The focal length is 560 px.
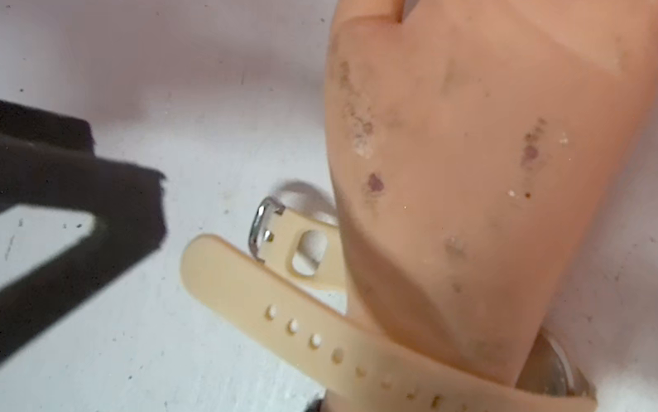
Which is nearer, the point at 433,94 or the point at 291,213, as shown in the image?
the point at 433,94

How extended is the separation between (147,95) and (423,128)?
0.439 feet

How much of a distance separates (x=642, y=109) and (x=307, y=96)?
0.359ft

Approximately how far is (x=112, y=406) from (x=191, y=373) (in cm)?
3.9

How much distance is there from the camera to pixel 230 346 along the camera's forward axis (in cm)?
20.8

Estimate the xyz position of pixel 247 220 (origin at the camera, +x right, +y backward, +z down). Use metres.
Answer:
(-0.026, -0.205, 0.004)

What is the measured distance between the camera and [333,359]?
12.3 centimetres

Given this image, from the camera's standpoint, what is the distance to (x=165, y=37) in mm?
225

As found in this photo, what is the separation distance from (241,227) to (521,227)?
110 mm

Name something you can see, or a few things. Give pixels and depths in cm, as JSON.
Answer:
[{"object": "watch", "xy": [377, 367], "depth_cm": 11.9}, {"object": "mannequin", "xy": [488, 91], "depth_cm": 12.4}]

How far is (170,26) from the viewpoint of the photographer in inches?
8.81

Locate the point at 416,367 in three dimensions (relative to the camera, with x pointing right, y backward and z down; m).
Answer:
(0.019, -0.118, 0.031)

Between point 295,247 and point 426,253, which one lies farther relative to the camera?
point 295,247

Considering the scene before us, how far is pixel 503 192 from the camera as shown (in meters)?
0.122

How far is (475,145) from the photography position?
12.4cm

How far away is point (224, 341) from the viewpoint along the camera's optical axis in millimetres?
209

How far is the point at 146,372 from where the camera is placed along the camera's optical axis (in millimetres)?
227

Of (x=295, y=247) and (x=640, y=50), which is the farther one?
(x=295, y=247)
